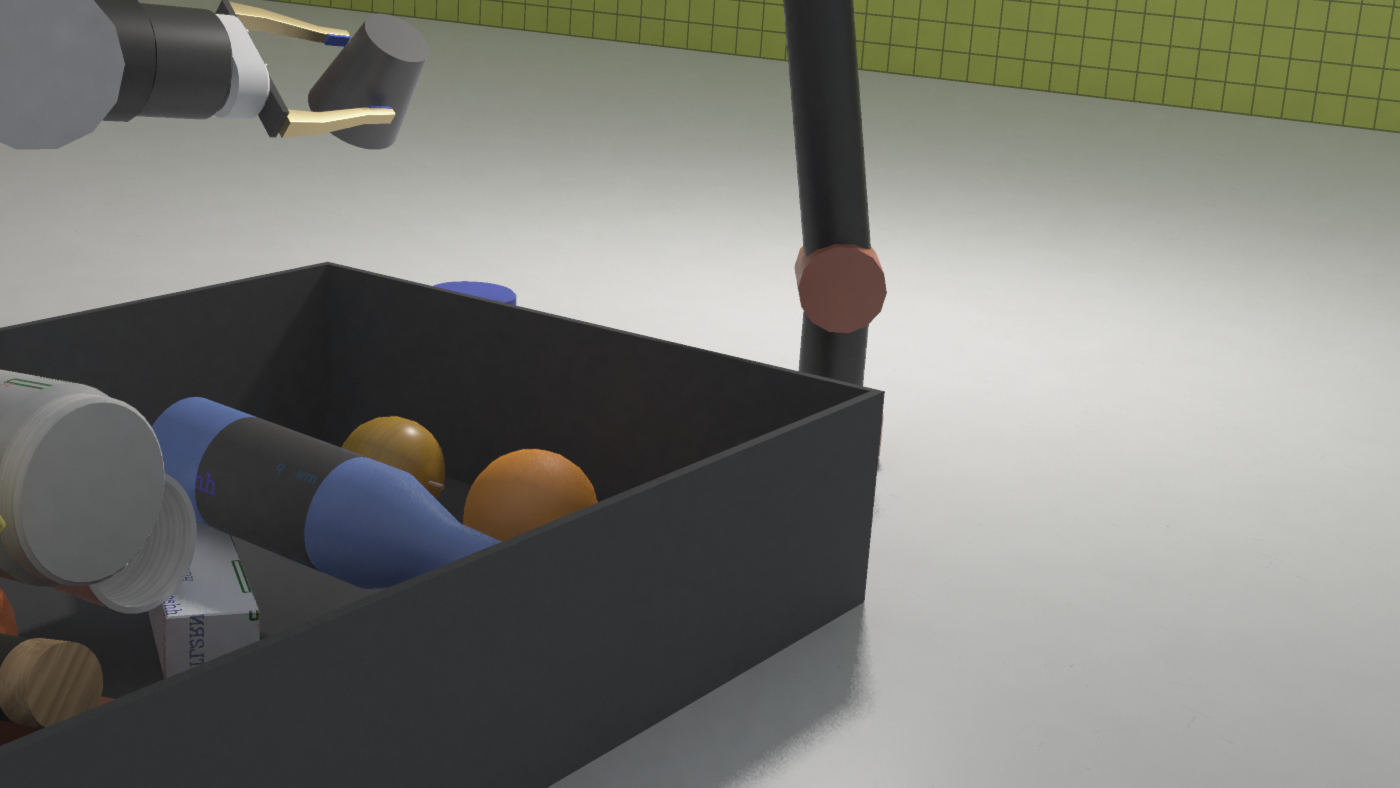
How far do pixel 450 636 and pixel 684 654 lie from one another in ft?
0.60

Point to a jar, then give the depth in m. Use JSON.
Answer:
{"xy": [73, 482], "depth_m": 0.784}

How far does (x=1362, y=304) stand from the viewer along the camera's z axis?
1909 mm

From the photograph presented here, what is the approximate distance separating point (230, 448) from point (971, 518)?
0.47 m

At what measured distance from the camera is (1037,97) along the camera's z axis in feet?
10.88

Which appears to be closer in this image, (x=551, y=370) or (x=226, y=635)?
(x=226, y=635)

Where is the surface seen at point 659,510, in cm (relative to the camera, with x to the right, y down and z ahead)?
(-1.8, 5.2, 88.1)

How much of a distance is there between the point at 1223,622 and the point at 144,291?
3.118 feet

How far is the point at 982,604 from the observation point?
42.88 inches

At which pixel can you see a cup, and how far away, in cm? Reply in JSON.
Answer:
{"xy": [373, 78], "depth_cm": 140.7}

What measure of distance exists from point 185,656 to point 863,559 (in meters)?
0.36

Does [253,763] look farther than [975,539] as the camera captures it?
No

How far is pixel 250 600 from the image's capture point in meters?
0.93

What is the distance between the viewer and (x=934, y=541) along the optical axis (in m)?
1.18

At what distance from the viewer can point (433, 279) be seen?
1.75 meters

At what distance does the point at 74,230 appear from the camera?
1.84 meters

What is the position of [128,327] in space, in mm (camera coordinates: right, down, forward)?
(-323, -38, 1118)

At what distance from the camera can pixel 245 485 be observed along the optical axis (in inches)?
37.96

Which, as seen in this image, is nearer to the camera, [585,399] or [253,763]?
[253,763]
